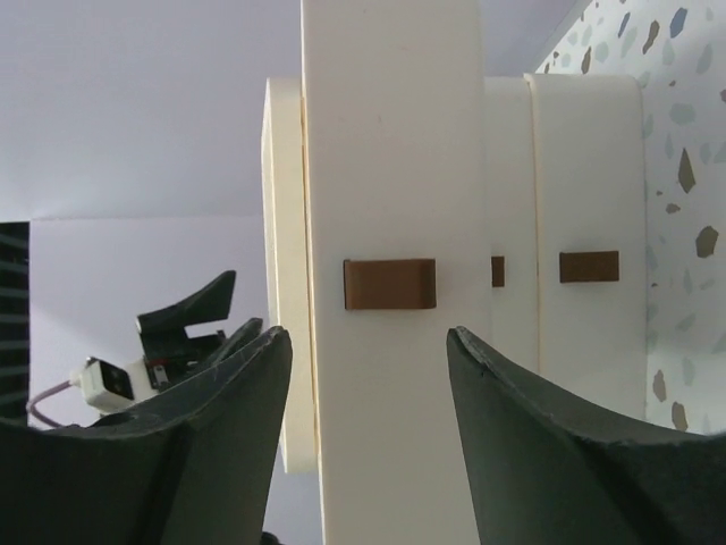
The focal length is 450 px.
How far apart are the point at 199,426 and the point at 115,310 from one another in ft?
3.507

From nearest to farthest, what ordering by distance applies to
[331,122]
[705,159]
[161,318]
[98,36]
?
[331,122]
[705,159]
[98,36]
[161,318]

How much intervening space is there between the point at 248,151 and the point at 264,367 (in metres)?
0.657

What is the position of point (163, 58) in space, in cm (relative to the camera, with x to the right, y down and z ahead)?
(-21.5, -22.8, 45.6)

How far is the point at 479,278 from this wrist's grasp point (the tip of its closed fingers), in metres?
0.062

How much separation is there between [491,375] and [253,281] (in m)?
1.012

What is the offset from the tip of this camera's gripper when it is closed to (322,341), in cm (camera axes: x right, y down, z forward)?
(-1.9, 0.7, 3.3)

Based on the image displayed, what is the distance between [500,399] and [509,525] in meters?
0.023

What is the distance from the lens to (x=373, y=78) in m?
0.183

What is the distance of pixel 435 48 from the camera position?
0.184m

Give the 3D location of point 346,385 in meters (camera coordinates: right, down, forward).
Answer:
(-0.011, 0.044, 0.184)

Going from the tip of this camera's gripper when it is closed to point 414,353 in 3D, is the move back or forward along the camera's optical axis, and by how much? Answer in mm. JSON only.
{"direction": "forward", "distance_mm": 36}

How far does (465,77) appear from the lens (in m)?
0.185

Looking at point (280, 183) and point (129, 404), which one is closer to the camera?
point (280, 183)

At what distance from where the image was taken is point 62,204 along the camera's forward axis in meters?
0.897

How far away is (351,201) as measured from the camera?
0.183 m

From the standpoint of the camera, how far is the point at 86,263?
98.4cm

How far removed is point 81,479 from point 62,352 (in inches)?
44.82

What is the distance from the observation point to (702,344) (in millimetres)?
259

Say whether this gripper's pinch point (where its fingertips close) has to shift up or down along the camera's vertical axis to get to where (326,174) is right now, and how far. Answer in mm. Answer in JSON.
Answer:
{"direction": "up", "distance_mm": 61}

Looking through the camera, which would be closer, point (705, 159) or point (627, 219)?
point (705, 159)

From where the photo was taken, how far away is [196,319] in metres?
0.522

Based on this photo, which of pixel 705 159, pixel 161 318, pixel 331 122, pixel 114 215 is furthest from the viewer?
pixel 114 215

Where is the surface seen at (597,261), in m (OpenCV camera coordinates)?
(0.146, -0.011, 0.288)

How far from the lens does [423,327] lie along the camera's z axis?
0.608 ft

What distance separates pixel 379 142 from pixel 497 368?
0.114 metres

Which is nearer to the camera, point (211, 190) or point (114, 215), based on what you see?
point (211, 190)
